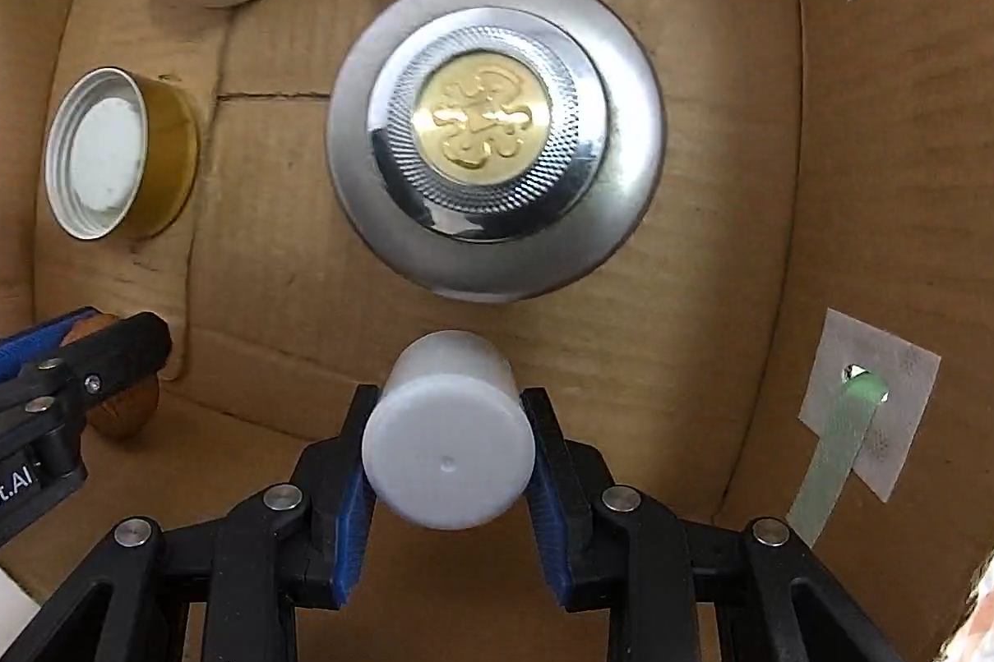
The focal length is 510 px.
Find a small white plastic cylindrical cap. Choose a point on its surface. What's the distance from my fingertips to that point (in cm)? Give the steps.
Where the fingertips would meet: at (448, 410), depth ≈ 12.9 cm
Small white plastic cylindrical cap: at (446, 453), depth ≈ 8.4 cm
Forward = object depth − fingertip depth = 8.4 − 12.9 = -4.5 cm
Right of the fingertips ≈ -0.1 cm
Down from the fingertips ≈ -0.5 cm
Total distance = √(forward² + right² + down²) = √((-4.5)² + (-0.1)² + (-0.5)²) = 4.5 cm
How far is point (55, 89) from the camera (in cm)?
17.6
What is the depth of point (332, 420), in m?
0.16
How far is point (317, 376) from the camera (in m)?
0.16
